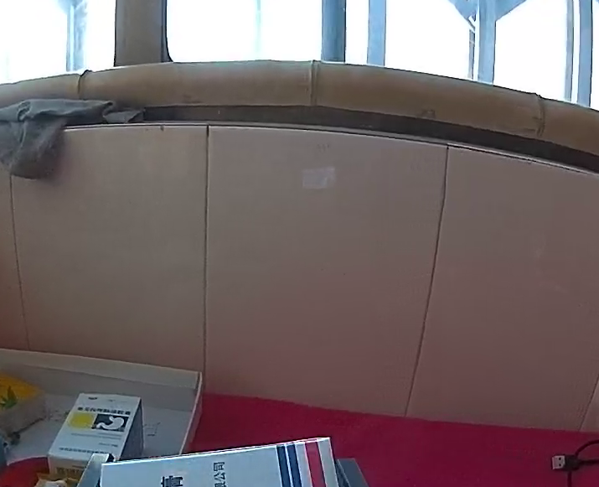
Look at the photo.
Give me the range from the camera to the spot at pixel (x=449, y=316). Around 44.5 centimetres
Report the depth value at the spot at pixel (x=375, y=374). Around 46.2 centimetres
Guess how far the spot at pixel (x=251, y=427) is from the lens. Around 43.0 centimetres
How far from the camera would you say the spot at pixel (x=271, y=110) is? Around 45.2 centimetres
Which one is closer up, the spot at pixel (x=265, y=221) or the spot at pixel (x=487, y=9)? The spot at pixel (x=265, y=221)
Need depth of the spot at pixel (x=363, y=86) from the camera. Around 44.1 centimetres
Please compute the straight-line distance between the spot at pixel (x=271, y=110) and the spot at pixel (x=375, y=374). Around 25.5 centimetres
